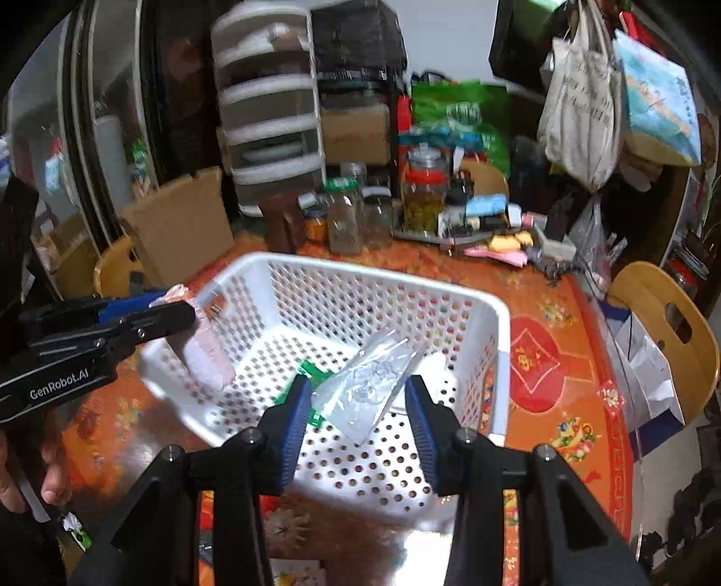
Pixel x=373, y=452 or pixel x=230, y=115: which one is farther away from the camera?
pixel x=230, y=115
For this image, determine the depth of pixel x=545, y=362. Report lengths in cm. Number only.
31.7
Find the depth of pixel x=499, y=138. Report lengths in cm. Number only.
75.7
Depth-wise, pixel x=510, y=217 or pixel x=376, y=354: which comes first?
pixel x=376, y=354
